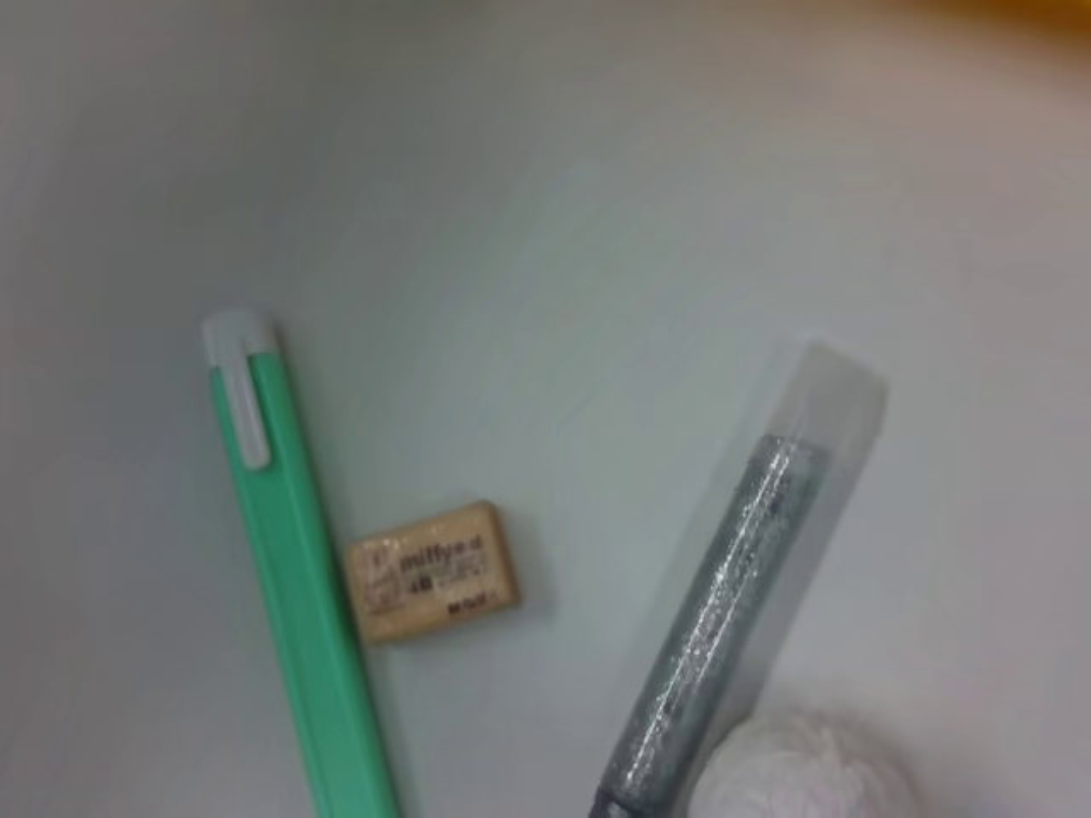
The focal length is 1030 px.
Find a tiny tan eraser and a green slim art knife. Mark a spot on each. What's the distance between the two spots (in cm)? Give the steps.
Tiny tan eraser: at (430, 571), depth ≈ 20.5 cm
Green slim art knife: at (309, 588), depth ≈ 21.2 cm
Gap across the image ≈ 2.6 cm
Depth gap = 21.2 − 20.5 = 0.7 cm
Distance = √(gap across the image² + depth gap²) = √(2.6² + 0.7²) = 2.7 cm
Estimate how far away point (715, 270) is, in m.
0.221
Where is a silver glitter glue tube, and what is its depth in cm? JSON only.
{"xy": [725, 639], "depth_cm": 20.6}
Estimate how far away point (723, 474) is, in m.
0.214
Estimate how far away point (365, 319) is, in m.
0.232
